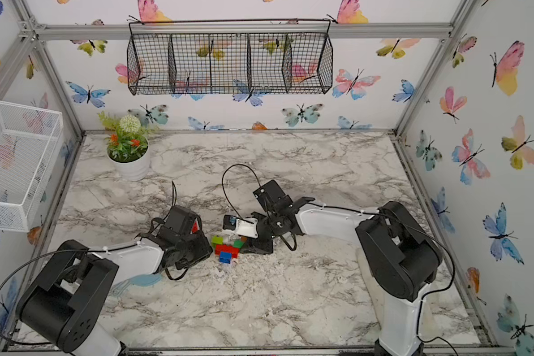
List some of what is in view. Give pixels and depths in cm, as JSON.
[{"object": "green artificial plant", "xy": [127, 141], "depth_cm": 98.8}, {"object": "white flower pot", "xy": [132, 170], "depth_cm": 104.6}, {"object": "white mesh basket", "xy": [5, 167], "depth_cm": 88.4}, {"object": "black wire basket", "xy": [234, 55], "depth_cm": 99.0}]
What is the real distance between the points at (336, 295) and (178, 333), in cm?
40.7
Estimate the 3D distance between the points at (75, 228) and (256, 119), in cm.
71.2
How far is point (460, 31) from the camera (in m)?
0.94
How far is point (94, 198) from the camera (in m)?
1.06
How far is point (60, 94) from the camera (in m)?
1.11
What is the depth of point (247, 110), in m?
1.21
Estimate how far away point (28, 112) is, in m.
0.78
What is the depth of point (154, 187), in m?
1.08
